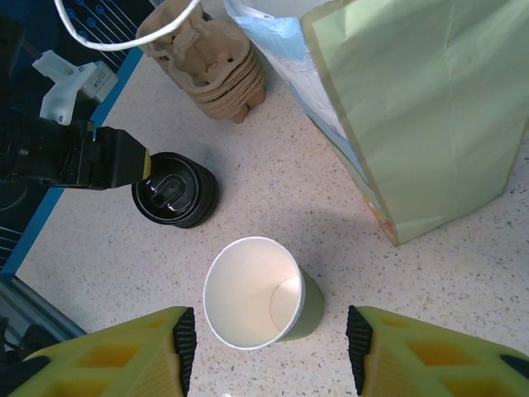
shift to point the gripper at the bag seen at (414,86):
7 cm to the right, then 5 cm up
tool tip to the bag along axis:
9 cm
